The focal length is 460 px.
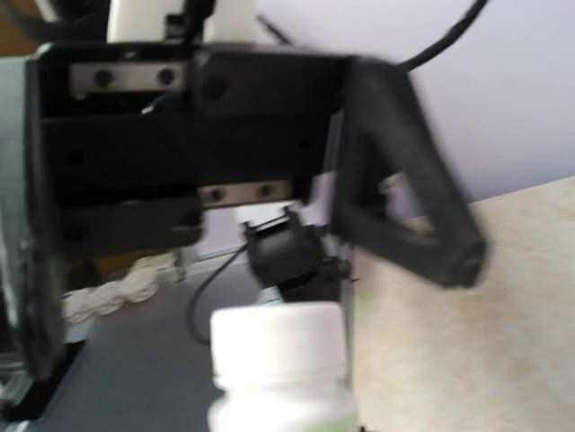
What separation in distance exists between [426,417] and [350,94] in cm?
34.5

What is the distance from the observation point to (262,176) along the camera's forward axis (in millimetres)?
159

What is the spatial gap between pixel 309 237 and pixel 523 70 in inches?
15.91

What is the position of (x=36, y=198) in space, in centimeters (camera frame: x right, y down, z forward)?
(-4.7, -0.3, 8.0)

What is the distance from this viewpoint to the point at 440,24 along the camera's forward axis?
583mm

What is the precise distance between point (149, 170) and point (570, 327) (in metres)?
0.44

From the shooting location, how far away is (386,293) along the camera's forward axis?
21.96 inches

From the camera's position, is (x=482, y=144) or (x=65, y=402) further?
(x=482, y=144)

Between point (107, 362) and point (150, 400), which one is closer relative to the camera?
point (150, 400)

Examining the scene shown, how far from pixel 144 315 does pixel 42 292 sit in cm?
68.8

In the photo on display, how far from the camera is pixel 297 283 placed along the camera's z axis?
52.2 cm

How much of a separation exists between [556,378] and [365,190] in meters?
0.34

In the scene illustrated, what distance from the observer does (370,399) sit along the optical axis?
1.413 feet

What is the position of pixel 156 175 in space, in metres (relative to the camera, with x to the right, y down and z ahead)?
(-0.040, -0.013, 0.142)

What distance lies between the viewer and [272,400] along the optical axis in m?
0.07

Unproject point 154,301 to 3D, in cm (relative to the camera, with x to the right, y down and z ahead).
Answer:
(-21.4, 14.3, 74.3)

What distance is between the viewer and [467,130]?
647mm

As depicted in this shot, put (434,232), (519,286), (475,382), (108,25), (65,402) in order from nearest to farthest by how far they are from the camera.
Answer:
(434,232), (108,25), (475,382), (519,286), (65,402)

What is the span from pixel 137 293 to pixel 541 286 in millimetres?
608

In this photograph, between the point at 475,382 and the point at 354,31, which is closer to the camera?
the point at 475,382

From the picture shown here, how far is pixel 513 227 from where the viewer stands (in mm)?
569

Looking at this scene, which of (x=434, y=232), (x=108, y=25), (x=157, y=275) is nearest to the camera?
(x=434, y=232)

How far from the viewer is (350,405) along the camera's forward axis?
0.251 feet
